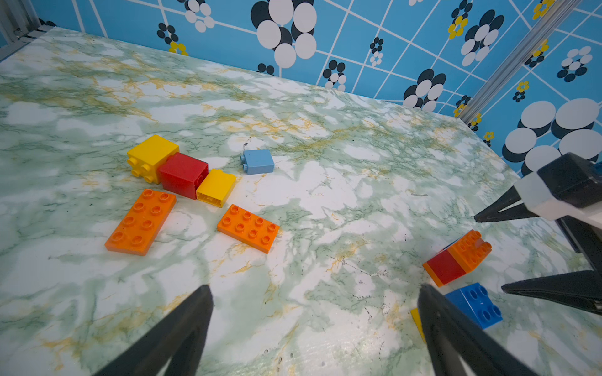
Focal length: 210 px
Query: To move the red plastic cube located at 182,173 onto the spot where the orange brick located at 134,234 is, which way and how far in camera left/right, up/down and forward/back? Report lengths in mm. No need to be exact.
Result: left: 25 millimeters / down: 56 millimeters / back: 36 millimeters
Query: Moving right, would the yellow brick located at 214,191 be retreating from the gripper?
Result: no
